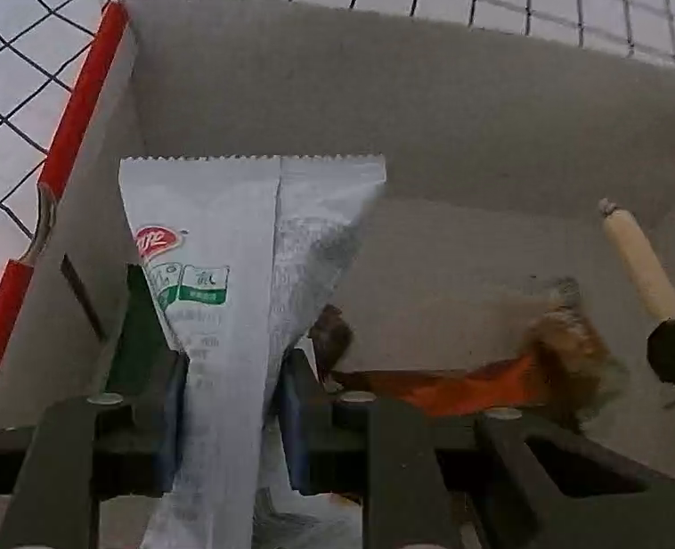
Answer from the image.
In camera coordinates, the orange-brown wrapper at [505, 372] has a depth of 0.247 m.
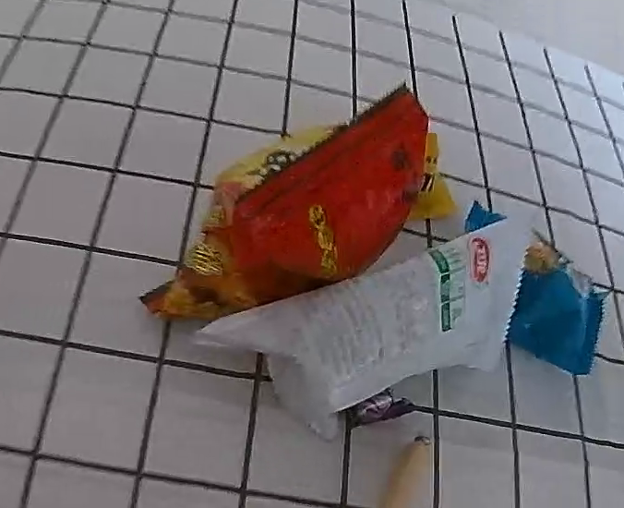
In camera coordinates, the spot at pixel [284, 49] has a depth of 0.403 m.
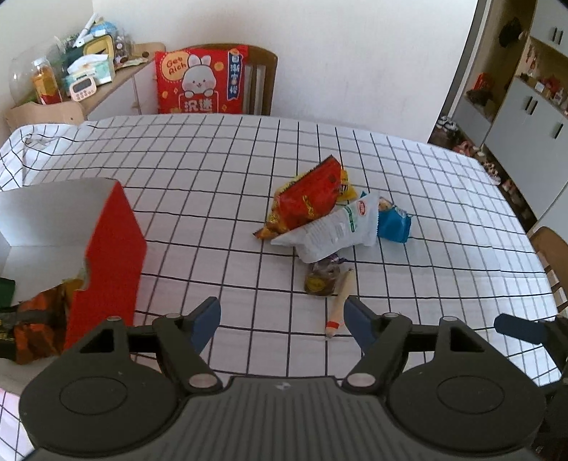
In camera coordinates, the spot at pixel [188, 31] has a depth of 0.810 m.
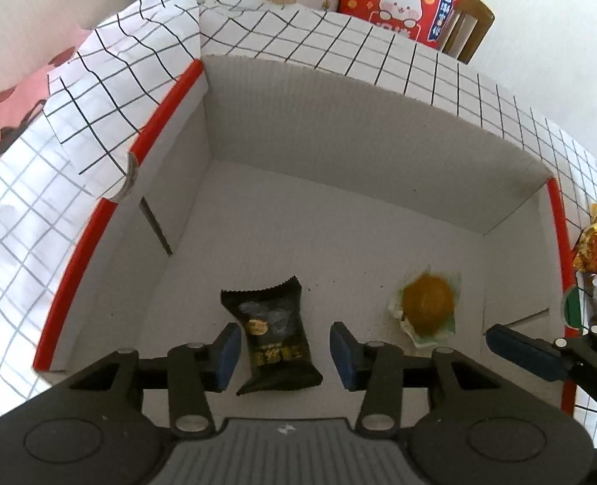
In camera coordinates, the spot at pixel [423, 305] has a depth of 0.204 m.
